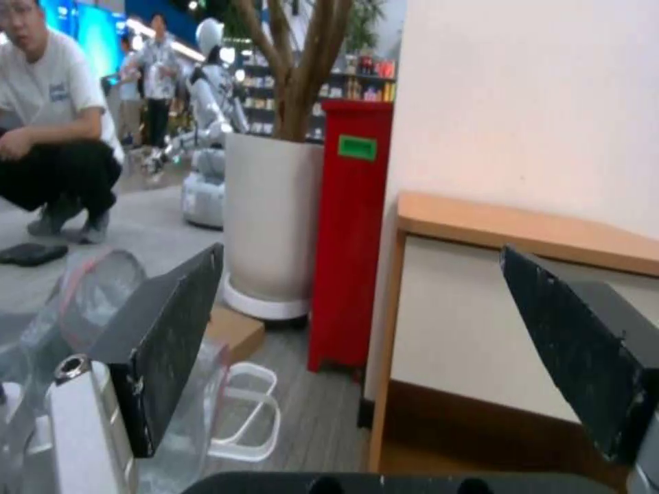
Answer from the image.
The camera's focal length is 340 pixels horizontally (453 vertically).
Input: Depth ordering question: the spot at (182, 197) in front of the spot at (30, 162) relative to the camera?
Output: Nope.
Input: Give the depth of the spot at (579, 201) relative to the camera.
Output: 0.66m.
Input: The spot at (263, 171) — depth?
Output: 0.99m.
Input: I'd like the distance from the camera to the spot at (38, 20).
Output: 1.43m.
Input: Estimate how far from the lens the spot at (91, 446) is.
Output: 0.06m.
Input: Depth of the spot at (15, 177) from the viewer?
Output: 1.46m.
